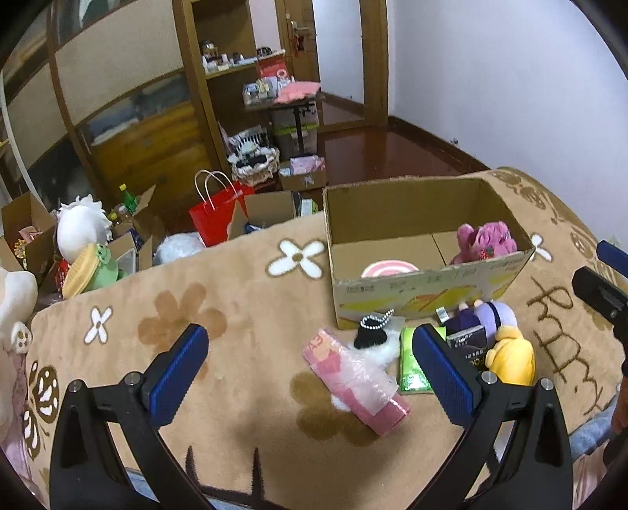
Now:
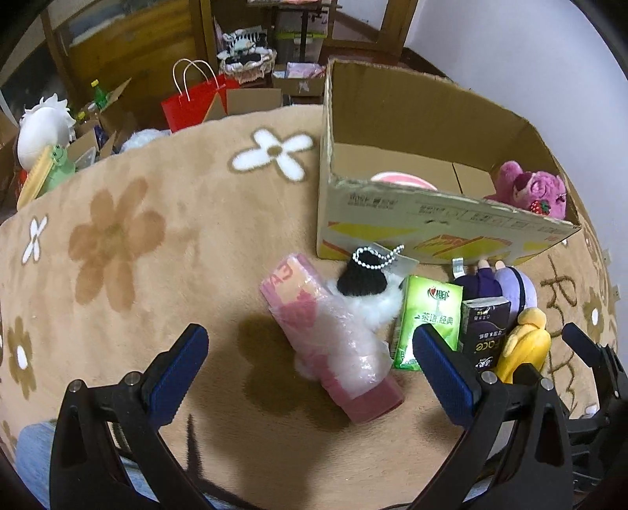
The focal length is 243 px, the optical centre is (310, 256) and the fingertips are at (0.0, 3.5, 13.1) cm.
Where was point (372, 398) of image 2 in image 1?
[387, 411]
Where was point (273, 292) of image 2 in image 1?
[311, 355]
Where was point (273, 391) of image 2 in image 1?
[318, 422]
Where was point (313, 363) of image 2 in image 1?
[344, 397]
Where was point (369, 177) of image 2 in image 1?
[359, 273]
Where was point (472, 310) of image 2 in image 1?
[452, 341]
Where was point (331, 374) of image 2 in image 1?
[356, 401]
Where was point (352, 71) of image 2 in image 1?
[340, 193]
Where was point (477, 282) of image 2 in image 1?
[458, 320]
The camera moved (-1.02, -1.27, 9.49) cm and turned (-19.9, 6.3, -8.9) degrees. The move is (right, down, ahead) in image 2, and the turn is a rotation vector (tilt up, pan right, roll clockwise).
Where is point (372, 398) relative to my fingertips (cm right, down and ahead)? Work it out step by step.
Same point in image 1: (387, 411)
Lens distortion: too large to triangulate
Depth by eye: about 13.9 cm
Right of the camera: about 4.1 cm
Down from the camera: about 9.5 cm
Offset = (right, down, depth) - fingertips = (4.1, 9.5, 13.9) - (0.0, 3.5, 13.1) = (4.1, 6.0, 0.8) cm
If I closed now, would that point be between the fingertips? no
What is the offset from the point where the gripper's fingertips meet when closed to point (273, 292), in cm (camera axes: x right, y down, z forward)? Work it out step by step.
Same point in image 1: (311, 355)
Lens distortion: too large to triangulate
Depth by eye: about 17.6 cm
Right of the camera = (x - centre x) * depth / focal length = (273 - 310) * 17.6 / 243 = -2.7 cm
Down from the camera = (y - centre y) * depth / focal length = (292 - 256) * 17.6 / 243 = 2.6 cm
Offset = (right, down, depth) - fingertips = (-2.7, 2.6, 17.6) - (0.0, 3.5, 13.1) = (-2.7, -0.9, 4.5) cm
If I closed now, would that point be between the fingertips? no
